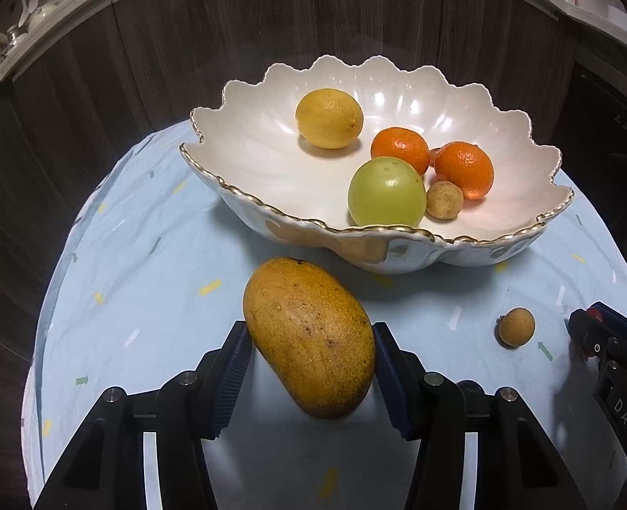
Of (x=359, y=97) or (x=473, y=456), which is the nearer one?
(x=473, y=456)

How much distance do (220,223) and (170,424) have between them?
0.482 ft

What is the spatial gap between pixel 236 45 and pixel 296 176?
35.1 centimetres

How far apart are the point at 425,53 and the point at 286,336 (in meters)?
0.546

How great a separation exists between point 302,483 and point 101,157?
2.269 feet

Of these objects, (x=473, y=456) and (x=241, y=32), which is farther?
(x=241, y=32)

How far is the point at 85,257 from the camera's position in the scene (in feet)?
0.544

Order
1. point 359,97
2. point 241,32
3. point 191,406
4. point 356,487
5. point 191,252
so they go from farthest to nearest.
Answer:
point 241,32 → point 359,97 → point 191,252 → point 356,487 → point 191,406

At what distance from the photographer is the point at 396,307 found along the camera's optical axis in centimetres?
13.8

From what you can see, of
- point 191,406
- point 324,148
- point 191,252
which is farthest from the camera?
point 324,148

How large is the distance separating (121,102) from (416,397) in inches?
24.28

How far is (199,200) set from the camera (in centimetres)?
19.6

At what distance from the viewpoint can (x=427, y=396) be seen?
6.5cm

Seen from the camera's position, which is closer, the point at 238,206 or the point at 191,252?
the point at 238,206

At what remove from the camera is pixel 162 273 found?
0.155m

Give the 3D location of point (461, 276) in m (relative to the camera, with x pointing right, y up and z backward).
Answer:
(0.091, -0.013, -0.146)

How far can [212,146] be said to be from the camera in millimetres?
164

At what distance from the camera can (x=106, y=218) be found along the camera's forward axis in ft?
0.637

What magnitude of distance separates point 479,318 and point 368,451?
0.093 meters

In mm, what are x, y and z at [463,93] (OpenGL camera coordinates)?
(158, 169, -211)

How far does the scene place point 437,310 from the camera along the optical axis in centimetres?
13.5

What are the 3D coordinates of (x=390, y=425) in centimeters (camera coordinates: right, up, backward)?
(3.6, -7.8, -10.1)

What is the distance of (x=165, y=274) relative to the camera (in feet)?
0.510
